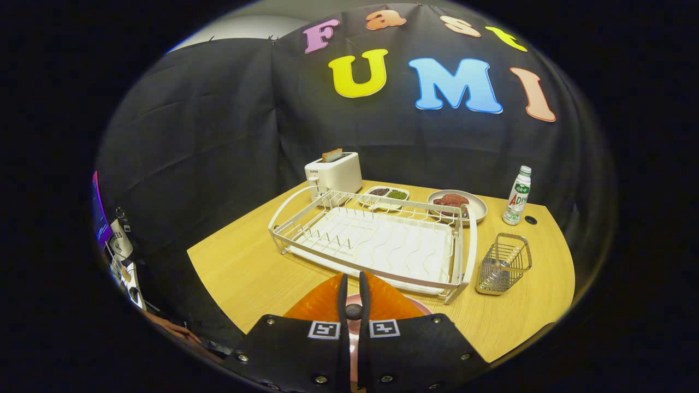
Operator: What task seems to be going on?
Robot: The gripper seems to be handling a round pinkish item near a dish rack.
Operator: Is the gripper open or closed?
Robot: Nearly or fully closed
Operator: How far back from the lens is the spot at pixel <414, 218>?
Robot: 48.1 cm
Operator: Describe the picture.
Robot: A fisheye view shows a gripper in front of a wooden table with a dish rack, a toaster, plates of food, a bottle and a wire basket, against a black curtain with colorful letters.
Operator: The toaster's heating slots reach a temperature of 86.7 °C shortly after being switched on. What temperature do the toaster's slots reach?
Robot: 86.7 °C
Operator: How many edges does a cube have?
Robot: 12 edges
